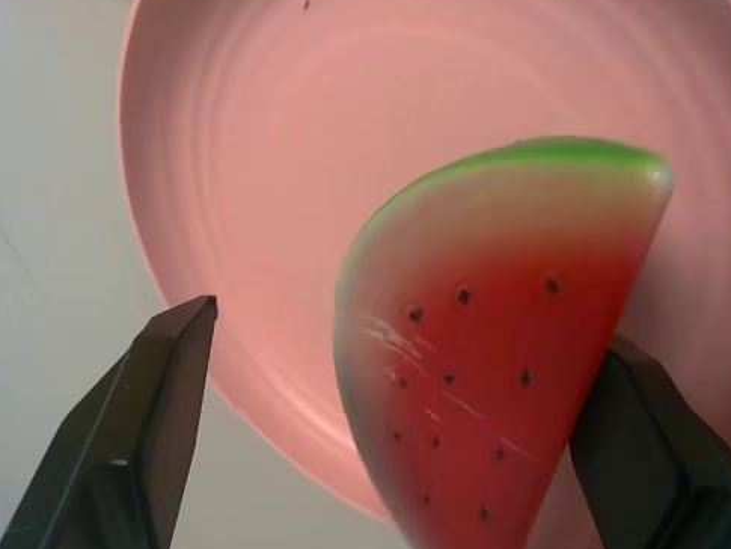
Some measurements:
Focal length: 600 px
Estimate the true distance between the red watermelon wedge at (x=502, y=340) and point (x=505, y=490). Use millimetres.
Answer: roughly 31 millimetres
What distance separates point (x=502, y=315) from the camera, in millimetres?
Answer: roughly 103 millimetres
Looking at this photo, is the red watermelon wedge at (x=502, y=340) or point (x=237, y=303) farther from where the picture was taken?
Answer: point (x=237, y=303)
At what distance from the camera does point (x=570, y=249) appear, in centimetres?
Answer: roughly 9.0 centimetres
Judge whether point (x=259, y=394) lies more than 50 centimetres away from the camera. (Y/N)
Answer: N
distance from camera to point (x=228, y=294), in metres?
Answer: roughly 0.214 metres
